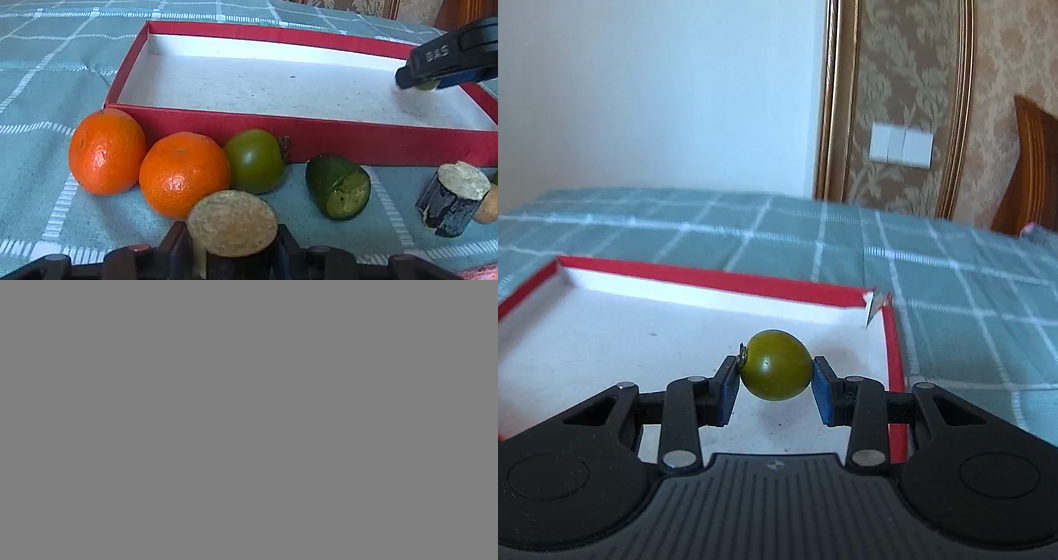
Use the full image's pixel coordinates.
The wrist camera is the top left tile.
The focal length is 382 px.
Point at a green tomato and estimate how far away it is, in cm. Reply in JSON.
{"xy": [255, 161], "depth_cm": 19.1}
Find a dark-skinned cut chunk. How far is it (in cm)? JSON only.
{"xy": [451, 200], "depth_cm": 17.8}
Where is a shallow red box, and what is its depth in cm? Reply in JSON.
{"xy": [315, 135], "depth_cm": 22.3}
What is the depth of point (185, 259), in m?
0.126
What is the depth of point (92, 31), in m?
0.423
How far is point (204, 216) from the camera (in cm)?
13.5
